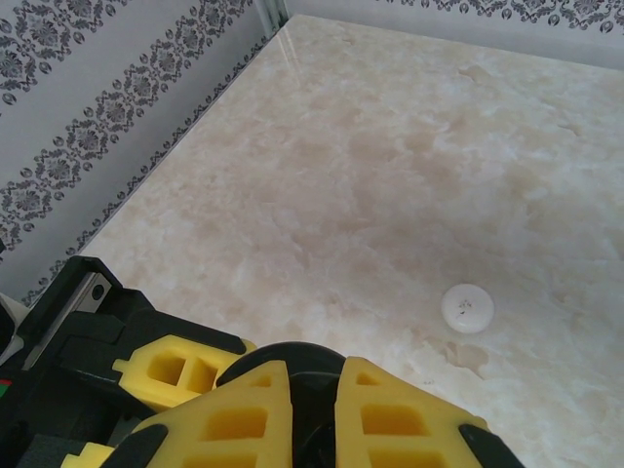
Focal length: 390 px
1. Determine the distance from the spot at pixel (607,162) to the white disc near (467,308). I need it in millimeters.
Around 247mm, point to point.
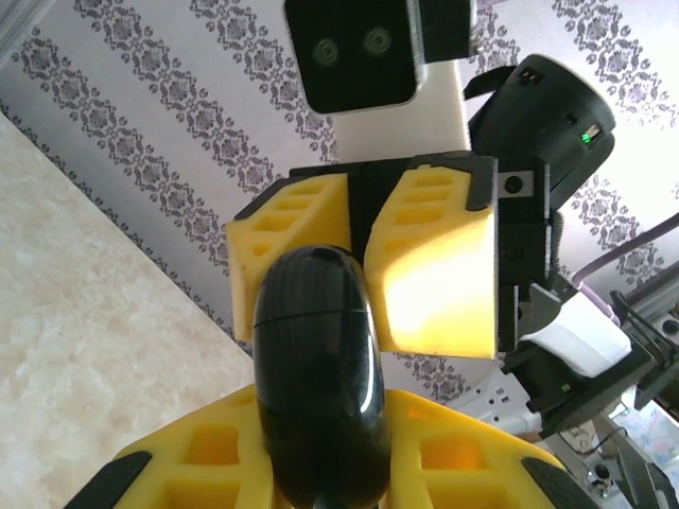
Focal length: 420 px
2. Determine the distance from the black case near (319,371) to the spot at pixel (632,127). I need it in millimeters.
Around 794mm, point to point.
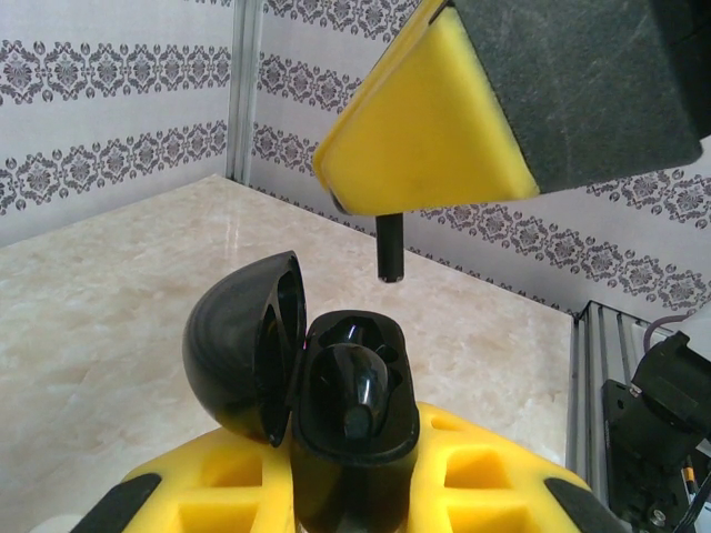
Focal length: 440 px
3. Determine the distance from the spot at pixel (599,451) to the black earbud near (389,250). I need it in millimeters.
Around 476mm, point to point.
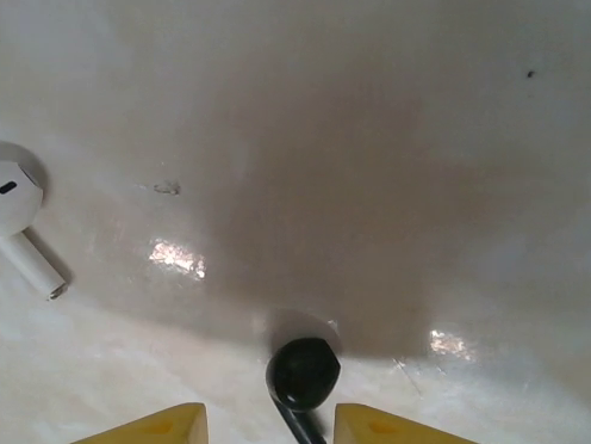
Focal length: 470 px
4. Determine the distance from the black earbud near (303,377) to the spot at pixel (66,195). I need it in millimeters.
Around 66mm, point to point.
